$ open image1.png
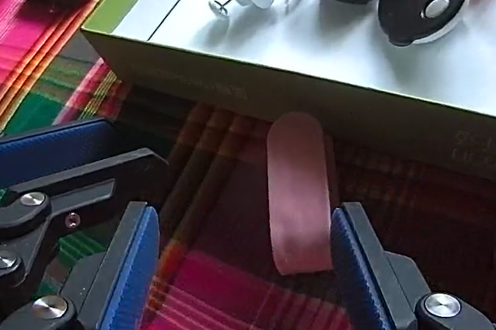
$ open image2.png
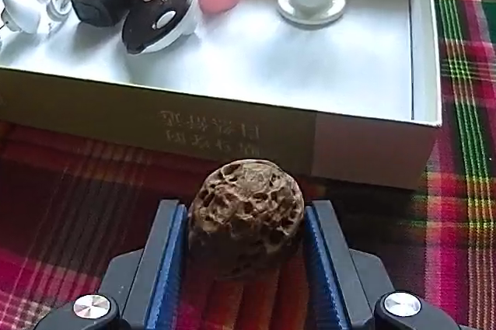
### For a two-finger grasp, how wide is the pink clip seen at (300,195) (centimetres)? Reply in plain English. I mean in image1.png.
To fit around the pink clip seen at (300,195), the fingers should spread 2.0 cm.

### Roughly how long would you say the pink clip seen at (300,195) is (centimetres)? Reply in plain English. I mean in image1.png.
The overall length of the pink clip seen at (300,195) works out to 4.9 cm.

